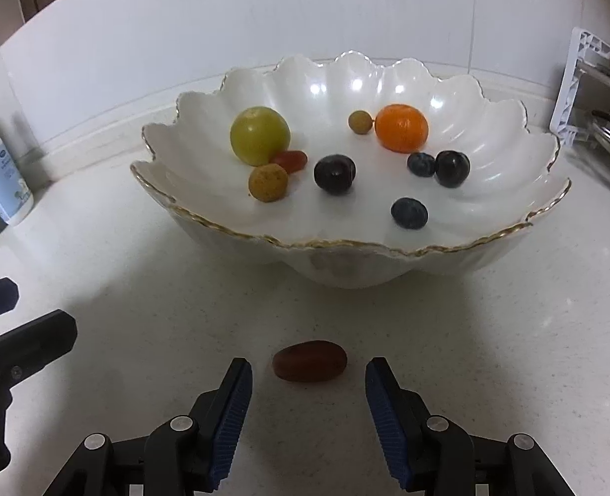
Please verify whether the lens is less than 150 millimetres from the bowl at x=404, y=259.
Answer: Yes.
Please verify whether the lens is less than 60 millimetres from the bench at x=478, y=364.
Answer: No.
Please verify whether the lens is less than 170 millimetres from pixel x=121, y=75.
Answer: No.
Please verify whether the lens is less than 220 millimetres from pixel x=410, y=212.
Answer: Yes.
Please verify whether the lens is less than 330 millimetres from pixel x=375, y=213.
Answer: Yes.
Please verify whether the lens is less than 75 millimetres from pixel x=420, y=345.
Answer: No.
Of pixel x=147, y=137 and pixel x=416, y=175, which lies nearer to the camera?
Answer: pixel x=147, y=137
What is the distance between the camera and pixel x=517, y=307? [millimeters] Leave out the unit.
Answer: 143
